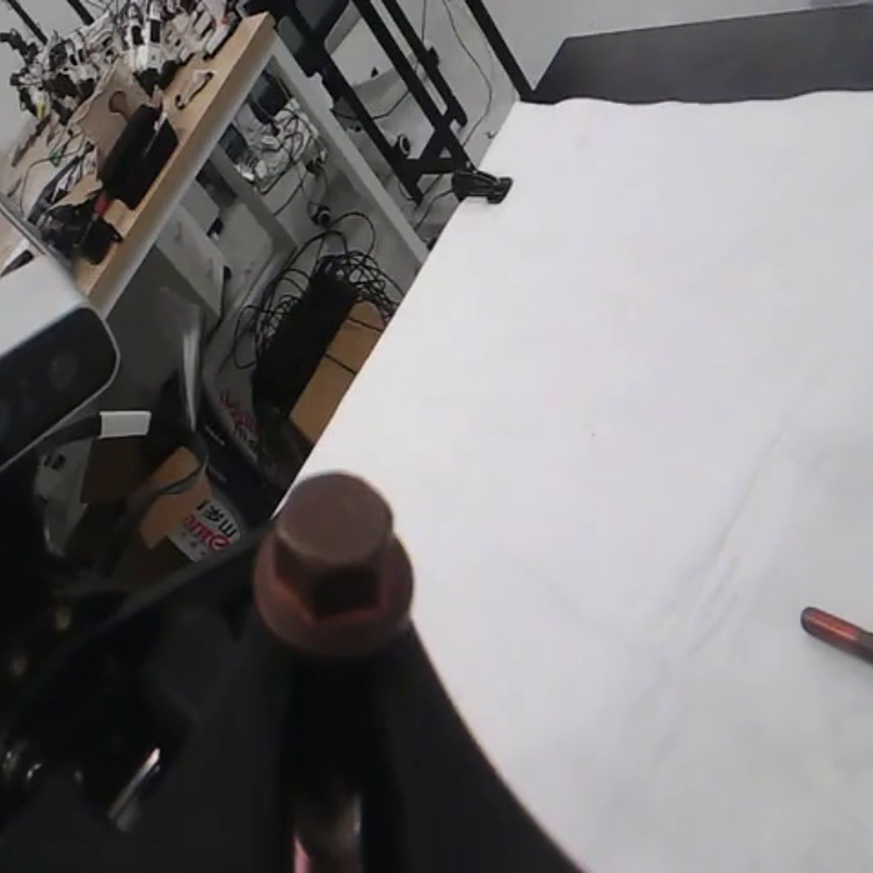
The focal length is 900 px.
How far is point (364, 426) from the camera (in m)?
0.659
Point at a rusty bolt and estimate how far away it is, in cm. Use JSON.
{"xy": [331, 571], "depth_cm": 8.5}
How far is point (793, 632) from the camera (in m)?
0.368
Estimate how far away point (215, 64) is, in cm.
122.9
